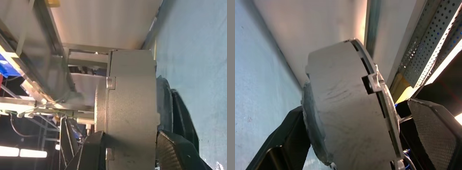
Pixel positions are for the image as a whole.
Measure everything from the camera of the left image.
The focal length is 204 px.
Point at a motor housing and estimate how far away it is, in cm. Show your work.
Position in the image: (133, 119)
Edge pixels: (94, 119), (159, 119)
Size in the image = 159 - 94 = 65 px
Actual size ~ 3.3 cm
Distance = focal length * actual size / size in the image = 204 * 3.3 / 65 = 10.4 cm
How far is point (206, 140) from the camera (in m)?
0.30
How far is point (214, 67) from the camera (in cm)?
31.3
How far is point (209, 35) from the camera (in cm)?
34.5
